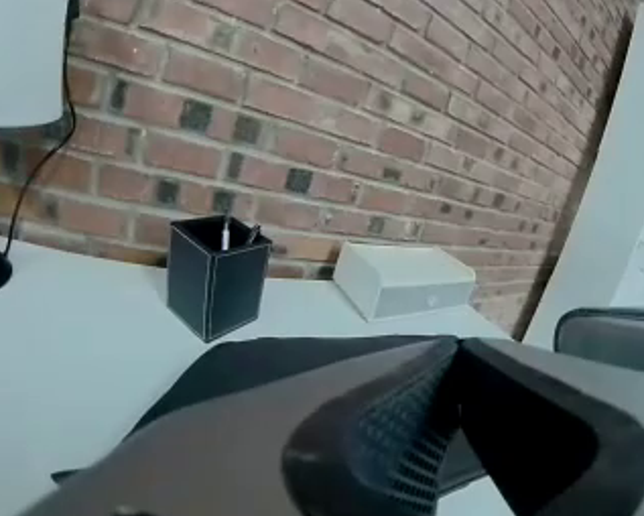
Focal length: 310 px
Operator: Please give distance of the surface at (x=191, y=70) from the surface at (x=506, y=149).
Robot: Taking depth into account, the surface at (x=191, y=70) and the surface at (x=506, y=149) are 714 mm apart.
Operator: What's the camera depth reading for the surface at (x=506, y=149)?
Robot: The photo places the surface at (x=506, y=149) at a depth of 657 mm.
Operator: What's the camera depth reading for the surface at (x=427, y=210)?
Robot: From the look of it, the surface at (x=427, y=210) is 659 mm from the camera.
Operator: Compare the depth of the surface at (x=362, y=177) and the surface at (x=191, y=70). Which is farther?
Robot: Of the surface at (x=362, y=177) and the surface at (x=191, y=70), the one sitting further away is the surface at (x=362, y=177).
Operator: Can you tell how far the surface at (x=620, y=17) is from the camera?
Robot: The distance between the camera and the surface at (x=620, y=17) comes out to 533 mm.
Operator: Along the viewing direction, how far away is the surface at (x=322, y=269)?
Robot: In camera coordinates, the surface at (x=322, y=269) has a depth of 637 mm.
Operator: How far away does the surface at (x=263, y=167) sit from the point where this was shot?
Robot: The photo places the surface at (x=263, y=167) at a depth of 510 mm.
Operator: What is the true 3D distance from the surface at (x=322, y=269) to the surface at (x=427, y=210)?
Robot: Measured in 3D, the distance from the surface at (x=322, y=269) to the surface at (x=427, y=210) is 265 mm.
